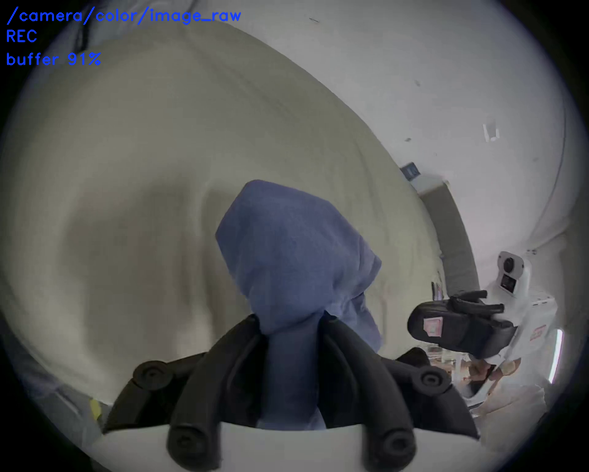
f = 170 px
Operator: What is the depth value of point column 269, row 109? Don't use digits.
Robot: twenty-four centimetres
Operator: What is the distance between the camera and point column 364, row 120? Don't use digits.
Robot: ninety-one centimetres
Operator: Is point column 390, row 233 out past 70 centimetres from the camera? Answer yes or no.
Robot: no
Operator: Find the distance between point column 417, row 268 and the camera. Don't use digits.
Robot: fifty-three centimetres
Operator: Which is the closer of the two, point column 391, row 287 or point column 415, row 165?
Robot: point column 391, row 287
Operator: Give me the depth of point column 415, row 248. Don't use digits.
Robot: fifty-nine centimetres
